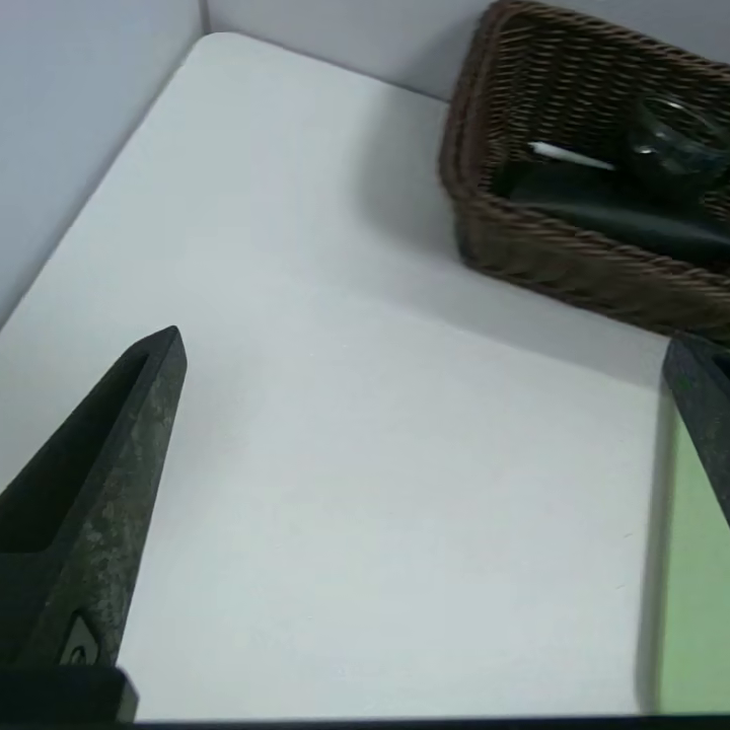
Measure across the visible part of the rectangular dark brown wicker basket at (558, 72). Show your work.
True span ≈ 19.0 cm
Edges: (639, 326), (726, 65)
Apparent span = √((726 − 639)² + (326 − 65)²) = 275 px
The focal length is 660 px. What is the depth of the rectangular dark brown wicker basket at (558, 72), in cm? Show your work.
Distance from the camera = focal length × true span ÷ apparent span = 660 × 19.0 ÷ 275 = 45.6 cm
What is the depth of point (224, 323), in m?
0.430
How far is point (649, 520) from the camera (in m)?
0.409
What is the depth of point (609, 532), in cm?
40.1
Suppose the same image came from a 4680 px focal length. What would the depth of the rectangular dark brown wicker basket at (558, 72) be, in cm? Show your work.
Distance from the camera = focal length × true span ÷ apparent span = 4680 × 19.0 ÷ 275 = 323.3 cm
